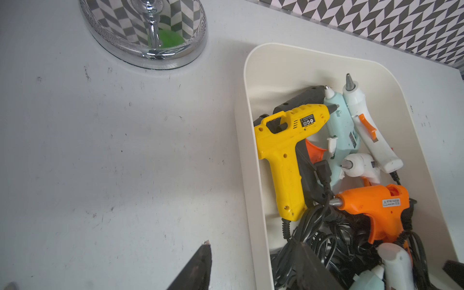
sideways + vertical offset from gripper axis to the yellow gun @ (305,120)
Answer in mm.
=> right 84 millimetres, then up 27 millimetres
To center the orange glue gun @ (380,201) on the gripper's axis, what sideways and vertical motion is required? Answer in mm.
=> right 184 millimetres, then down 63 millimetres
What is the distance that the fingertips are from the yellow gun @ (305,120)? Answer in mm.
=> approximately 160 millimetres
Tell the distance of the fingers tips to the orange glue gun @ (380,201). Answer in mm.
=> approximately 216 millimetres
